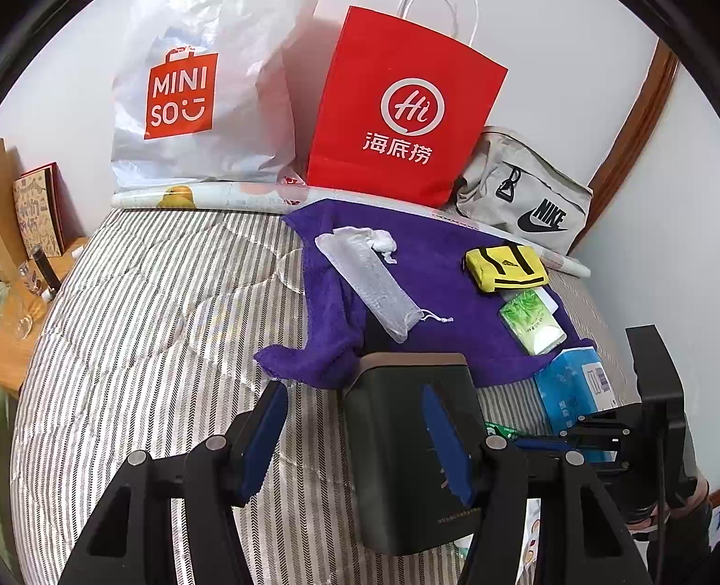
(1) I need to know: is the red paper bag at pixel (402, 108) nearer the camera than the white Miniso bag at pixel (194, 108) is?
Solution: no
(2) Which of the yellow pouch at pixel (506, 270) and the dark box at pixel (398, 479) is at the greater distance from the camera?
Solution: yellow pouch
(3) Estimate the distance from the camera to the purple towel at pixel (435, 280). (in mm) Leave out the unit.
Solution: 324
(4) Need to know the nearer one: the point at (490, 258) or the green tissue pack at pixel (532, 321).
Solution: green tissue pack at pixel (532, 321)
